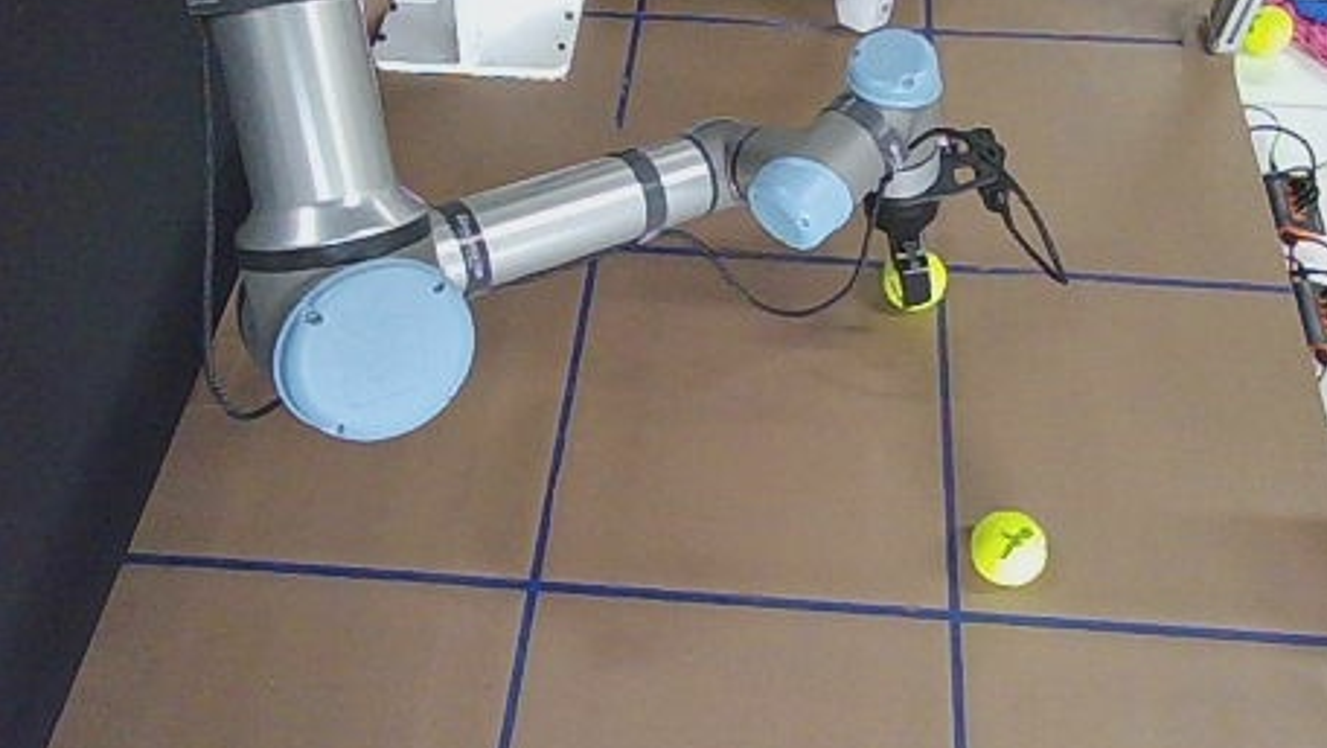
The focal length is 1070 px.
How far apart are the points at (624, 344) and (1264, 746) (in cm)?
71.6
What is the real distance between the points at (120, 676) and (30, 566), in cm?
16.5
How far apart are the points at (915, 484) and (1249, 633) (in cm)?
33.1
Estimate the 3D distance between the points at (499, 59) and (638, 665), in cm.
80.5
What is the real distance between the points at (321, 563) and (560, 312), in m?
0.352
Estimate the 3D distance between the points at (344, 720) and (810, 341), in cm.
58.2
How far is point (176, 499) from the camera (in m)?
1.070
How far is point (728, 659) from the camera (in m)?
0.980
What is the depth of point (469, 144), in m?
1.345
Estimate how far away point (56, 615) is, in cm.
109.4
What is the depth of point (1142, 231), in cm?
126.7
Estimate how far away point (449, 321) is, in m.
0.661
